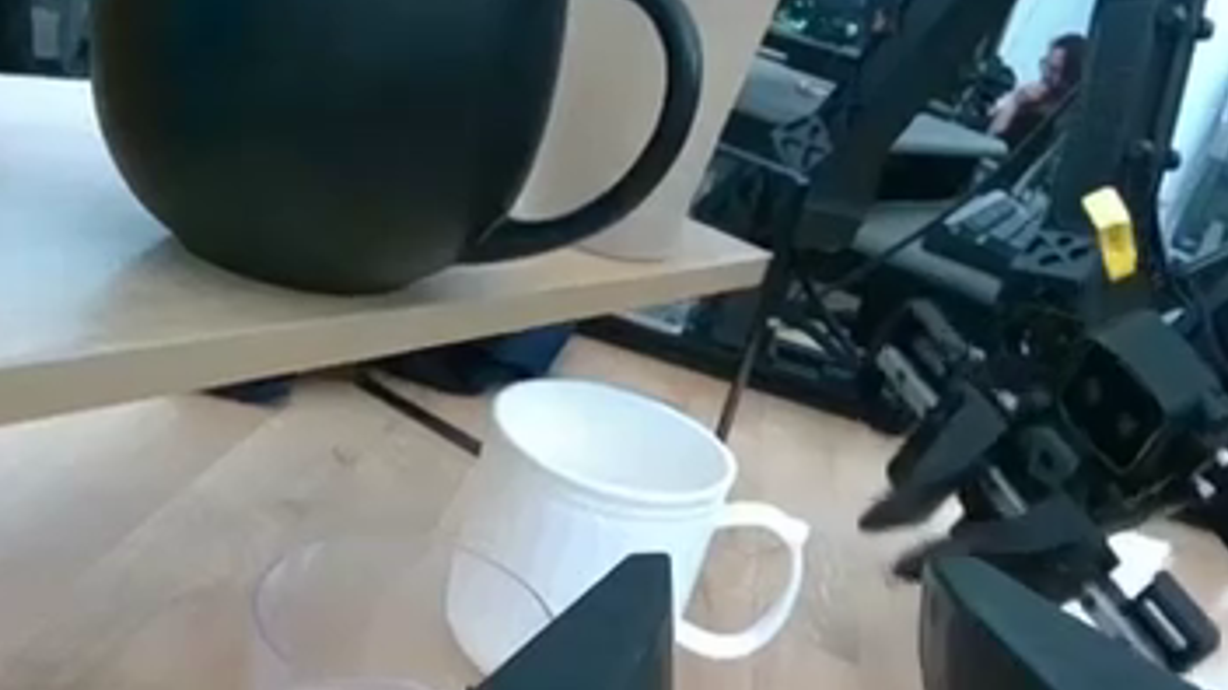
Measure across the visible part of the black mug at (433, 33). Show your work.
Actual size: about 12.5 cm
Endpoints: (96, 33), (694, 33)
Apparent size = 694 - 96 = 598 px
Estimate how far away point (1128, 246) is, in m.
0.481
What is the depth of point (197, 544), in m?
0.422
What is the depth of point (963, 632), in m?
0.092
